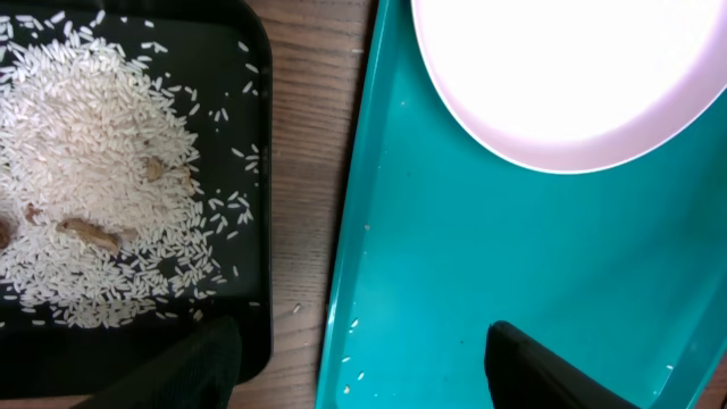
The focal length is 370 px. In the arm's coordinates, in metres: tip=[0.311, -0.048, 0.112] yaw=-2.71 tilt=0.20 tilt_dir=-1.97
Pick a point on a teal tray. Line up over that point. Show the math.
Teal tray: at (483, 242)
Going straight down, the gripper lands at: (332, 197)
Error right in the image ≈ 0.093 m
Error up in the image ≈ -0.032 m
Image right, in the arm's axes = (cos(yaw), sin(yaw)) = (cos(-2.71), sin(-2.71)) = (-0.908, -0.418)
Image up, in the arm's axes = (-sin(yaw), cos(yaw)) = (0.418, -0.908)
Move = error right · image right + error up · image up = 0.093 · (-0.908, -0.418) + (-0.032) · (0.418, -0.908) = (-0.098, -0.010) m
Goal = tip + move = (0.311, -0.048) + (-0.098, -0.010) = (0.213, -0.058) m
Length of the move = √((-0.098)² + (-0.010)²) = 0.099 m
Lined up before moving (within 0.02 m)? 0.099 ≥ 0.02, so no
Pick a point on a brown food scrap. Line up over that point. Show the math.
Brown food scrap: at (72, 226)
Going straight down, the gripper lands at: (332, 197)
Error right in the image ≈ -0.133 m
Error up in the image ≈ -0.008 m
Image right, in the arm's axes = (cos(yaw), sin(yaw)) = (cos(-2.71), sin(-2.71)) = (-0.908, -0.418)
Image up, in the arm's axes = (-sin(yaw), cos(yaw)) = (0.418, -0.908)
Move = error right · image right + error up · image up = -0.133 · (-0.908, -0.418) + (-0.008) · (0.418, -0.908) = (0.117, 0.063) m
Goal = tip + move = (0.311, -0.048) + (0.117, 0.063) = (0.428, 0.015) m
Length of the move = √(0.117² + 0.063²) = 0.133 m
Lined up before moving (within 0.02 m)? 0.133 ≥ 0.02, so no
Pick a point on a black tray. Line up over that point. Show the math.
Black tray: at (61, 361)
Going straight down, the gripper lands at: (332, 197)
Error right in the image ≈ -0.147 m
Error up in the image ≈ -0.081 m
Image right, in the arm's axes = (cos(yaw), sin(yaw)) = (cos(-2.71), sin(-2.71)) = (-0.908, -0.418)
Image up, in the arm's axes = (-sin(yaw), cos(yaw)) = (0.418, -0.908)
Move = error right · image right + error up · image up = -0.147 · (-0.908, -0.418) + (-0.081) · (0.418, -0.908) = (0.100, 0.135) m
Goal = tip + move = (0.311, -0.048) + (0.100, 0.135) = (0.411, 0.087) m
Length of the move = √(0.100² + 0.135²) = 0.168 m
Lined up before moving (within 0.02 m)? 0.168 ≥ 0.02, so no
